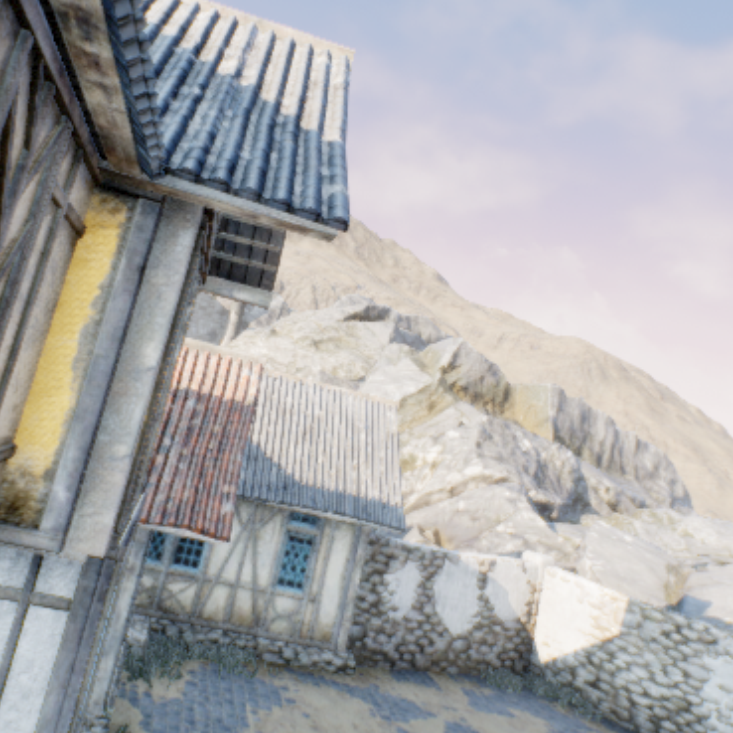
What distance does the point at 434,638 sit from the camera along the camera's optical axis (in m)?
17.3

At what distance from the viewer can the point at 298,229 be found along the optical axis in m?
5.20

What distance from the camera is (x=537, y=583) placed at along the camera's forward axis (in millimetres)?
19007

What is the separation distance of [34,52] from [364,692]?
48.2ft

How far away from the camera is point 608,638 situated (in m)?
17.9

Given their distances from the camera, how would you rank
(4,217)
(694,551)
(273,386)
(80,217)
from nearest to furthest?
(4,217) < (80,217) < (273,386) < (694,551)

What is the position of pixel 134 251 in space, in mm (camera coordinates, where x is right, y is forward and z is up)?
(-1937, 5030, 965)

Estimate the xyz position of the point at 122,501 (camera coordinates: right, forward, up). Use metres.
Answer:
(-2.09, 5.36, -1.12)

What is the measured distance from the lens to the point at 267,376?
17.2 meters

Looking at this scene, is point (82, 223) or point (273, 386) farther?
point (273, 386)

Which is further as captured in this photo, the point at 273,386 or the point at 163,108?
the point at 273,386

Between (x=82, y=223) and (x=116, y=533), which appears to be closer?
(x=82, y=223)

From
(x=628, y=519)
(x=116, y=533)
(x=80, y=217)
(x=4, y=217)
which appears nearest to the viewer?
(x=4, y=217)

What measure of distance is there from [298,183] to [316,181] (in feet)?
0.53

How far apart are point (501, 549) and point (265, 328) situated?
31.0 metres

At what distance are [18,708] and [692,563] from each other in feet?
79.5

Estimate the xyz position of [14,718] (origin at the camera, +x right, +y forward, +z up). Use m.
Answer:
(-2.90, 5.28, -2.84)

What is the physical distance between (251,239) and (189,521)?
445 cm

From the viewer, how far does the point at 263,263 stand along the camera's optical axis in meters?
9.48

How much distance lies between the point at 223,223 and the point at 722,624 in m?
16.1

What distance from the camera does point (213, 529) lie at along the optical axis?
9.98m

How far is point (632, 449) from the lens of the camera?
43.9m

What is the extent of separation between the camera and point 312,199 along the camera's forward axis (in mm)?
5122
